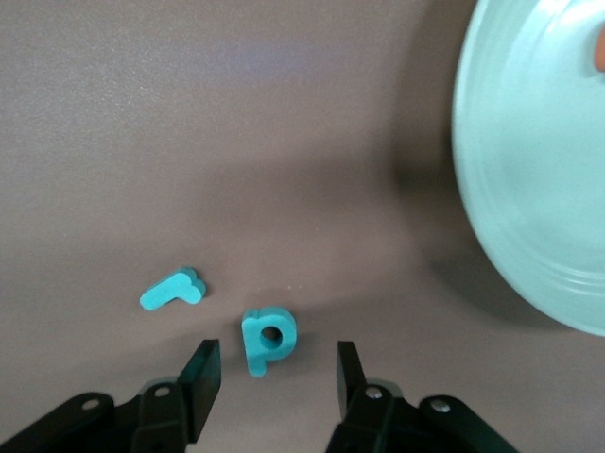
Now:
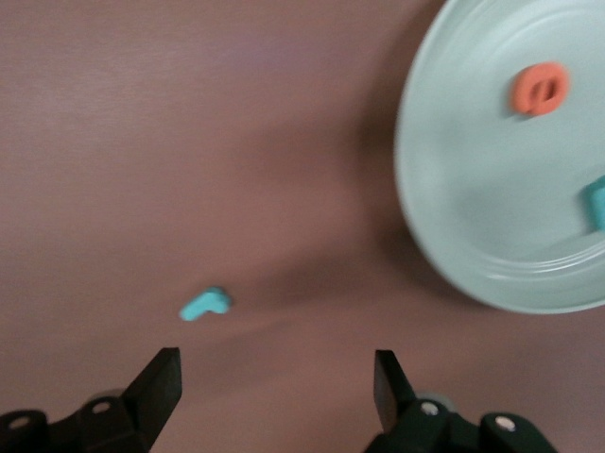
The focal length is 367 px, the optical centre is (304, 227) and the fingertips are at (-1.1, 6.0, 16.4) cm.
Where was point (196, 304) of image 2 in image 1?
[162, 289]
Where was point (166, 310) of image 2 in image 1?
[122, 297]
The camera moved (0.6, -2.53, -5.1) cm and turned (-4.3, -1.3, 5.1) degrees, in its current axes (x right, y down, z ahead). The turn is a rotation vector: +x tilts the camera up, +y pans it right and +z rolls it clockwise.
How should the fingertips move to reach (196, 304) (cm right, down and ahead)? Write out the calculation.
Same point in image 1: (162, 289)
Lens distortion: small
Without the rotation = (162, 289) rotated by (4.3, 1.3, -5.1) degrees = (178, 272)
Shift in y = 272 − 304 = -32 px
Pixels from centre = 272 − 227 = 45 px
Depth = (focal length × move down − pixels from centre × move ahead) / shift = (367 × (-2.53) − 45 × (-5.1)) / (-32) = (-928.51 − (-229.5)) / (-32) = -699.01 / (-32) = 21.8 cm
Right of the camera = (x − centre x) × depth / focal length = (196 − 304) × 21.8 / 367 = -6.4 cm
Down from the camera = (y − centre y) × depth / focal length = (304 − 227) × 21.8 / 367 = 4.6 cm
From the fingertips = (right, down, depth) − fingertips = (-6.4, 4.6, 21.8) − (-1.1, 6.0, 16.4) = (-5.3, -1.4, 5.4) cm
Would the fingertips close on that exact spot? no
